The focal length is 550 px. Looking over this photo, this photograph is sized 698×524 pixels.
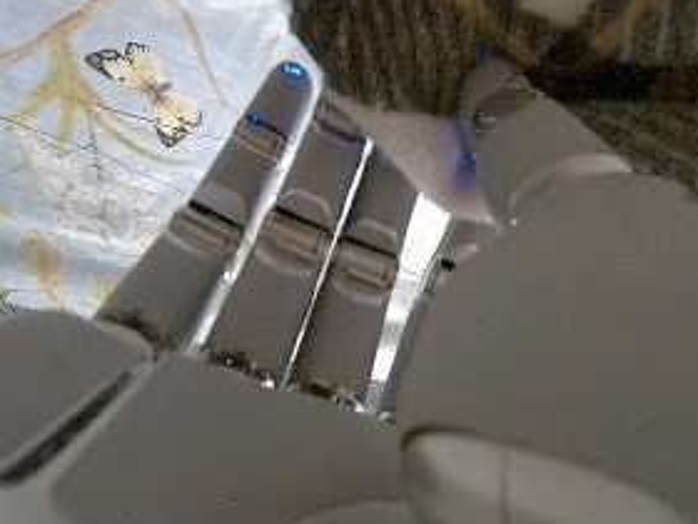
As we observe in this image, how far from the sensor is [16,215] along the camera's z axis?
1.626 ft

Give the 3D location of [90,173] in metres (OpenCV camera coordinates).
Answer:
(-0.214, -0.068, 0.469)

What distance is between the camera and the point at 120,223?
506 millimetres

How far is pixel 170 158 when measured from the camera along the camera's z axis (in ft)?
1.503

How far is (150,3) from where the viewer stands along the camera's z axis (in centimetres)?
36.8

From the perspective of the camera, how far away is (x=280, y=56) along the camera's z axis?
1.298ft

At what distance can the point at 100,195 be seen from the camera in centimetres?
48.6

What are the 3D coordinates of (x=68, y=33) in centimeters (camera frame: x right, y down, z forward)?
(-18.9, -14.3, 38.1)

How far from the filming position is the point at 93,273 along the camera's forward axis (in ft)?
1.811

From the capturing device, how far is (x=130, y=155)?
0.455m

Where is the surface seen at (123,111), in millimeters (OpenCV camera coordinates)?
(-170, -106, 426)

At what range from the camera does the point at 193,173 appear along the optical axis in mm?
471
